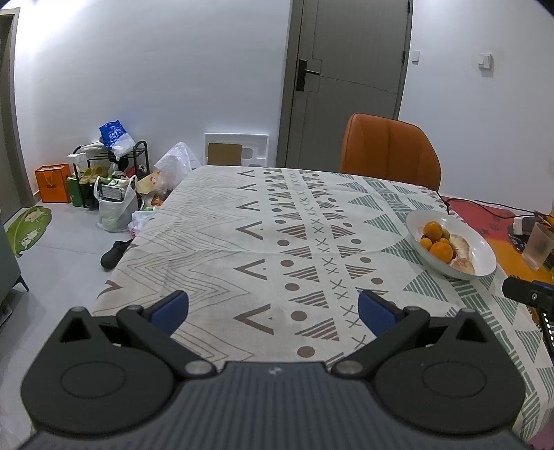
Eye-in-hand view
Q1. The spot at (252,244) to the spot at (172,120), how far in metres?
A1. 1.7

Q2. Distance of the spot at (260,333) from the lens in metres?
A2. 0.3

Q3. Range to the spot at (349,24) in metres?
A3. 1.3

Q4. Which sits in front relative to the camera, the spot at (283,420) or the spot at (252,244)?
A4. spot at (283,420)

